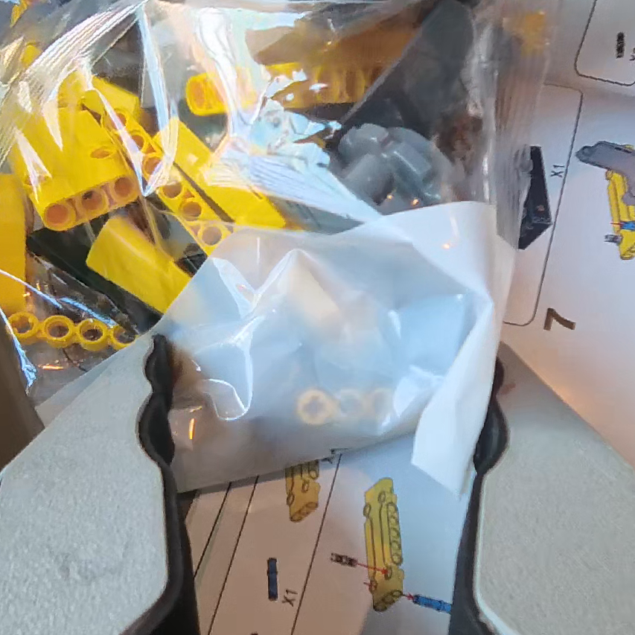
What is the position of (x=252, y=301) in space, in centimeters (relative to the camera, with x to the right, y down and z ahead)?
(-1.3, -0.2, 12.4)

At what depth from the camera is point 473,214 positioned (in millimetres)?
104

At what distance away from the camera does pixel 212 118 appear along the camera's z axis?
127 millimetres

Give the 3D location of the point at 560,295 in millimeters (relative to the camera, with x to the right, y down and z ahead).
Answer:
(59, -4, 146)

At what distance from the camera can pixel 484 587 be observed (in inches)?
2.73

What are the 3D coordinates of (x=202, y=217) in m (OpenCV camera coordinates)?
(-0.024, -0.020, 0.132)

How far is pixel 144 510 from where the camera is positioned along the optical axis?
0.269 ft

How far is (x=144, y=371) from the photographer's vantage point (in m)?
0.116

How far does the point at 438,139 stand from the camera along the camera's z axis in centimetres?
12.2

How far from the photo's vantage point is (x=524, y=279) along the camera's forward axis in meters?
0.149

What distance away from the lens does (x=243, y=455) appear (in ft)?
0.430

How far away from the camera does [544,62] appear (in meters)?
0.162
